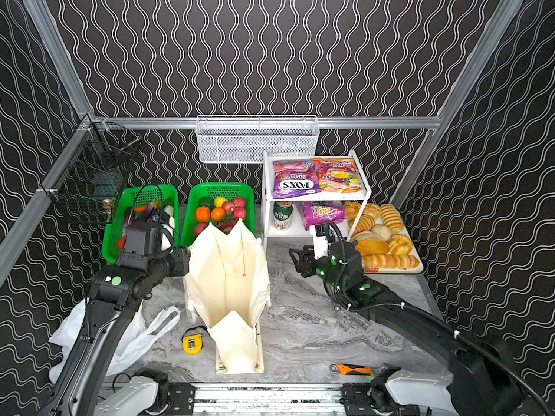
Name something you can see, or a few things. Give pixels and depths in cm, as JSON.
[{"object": "cream canvas tote bag", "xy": [226, 279], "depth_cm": 98.9}, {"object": "purple Fox's candy bag", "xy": [290, 178], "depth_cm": 79.4}, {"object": "green drink can", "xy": [282, 211], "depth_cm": 86.3}, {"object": "yellow tape measure", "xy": [193, 344], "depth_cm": 84.0}, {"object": "metal base rail", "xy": [177, 400], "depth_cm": 75.4}, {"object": "orange snack bag", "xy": [341, 175], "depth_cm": 79.6}]
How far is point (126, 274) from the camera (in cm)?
46.2
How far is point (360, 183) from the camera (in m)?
0.793
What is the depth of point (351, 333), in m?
0.879
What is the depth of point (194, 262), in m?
0.804
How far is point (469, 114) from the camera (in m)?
0.849
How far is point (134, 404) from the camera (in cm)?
56.3
